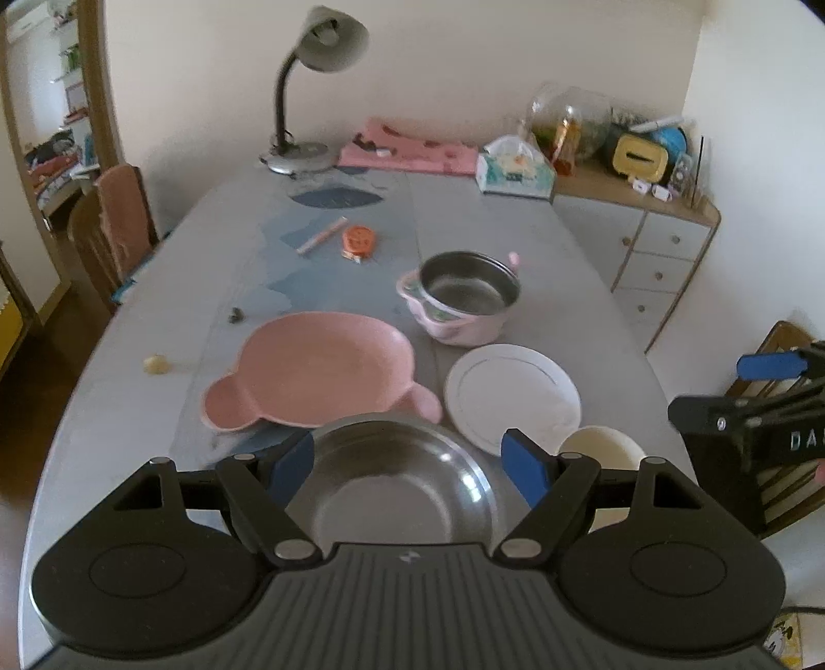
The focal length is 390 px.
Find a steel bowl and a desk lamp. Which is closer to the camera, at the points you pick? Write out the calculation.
Steel bowl: pixel (462, 282), depth ≈ 49.6 cm
Desk lamp: pixel (333, 40), depth ≈ 57.5 cm
Depths: 49.6 < 57.5
Closer: steel bowl
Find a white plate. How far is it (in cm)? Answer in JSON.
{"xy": [502, 387], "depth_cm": 42.8}
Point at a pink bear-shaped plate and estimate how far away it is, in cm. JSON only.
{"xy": [308, 368], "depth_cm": 42.6}
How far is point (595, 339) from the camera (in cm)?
49.5
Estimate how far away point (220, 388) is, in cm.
36.8
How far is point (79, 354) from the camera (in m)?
1.307
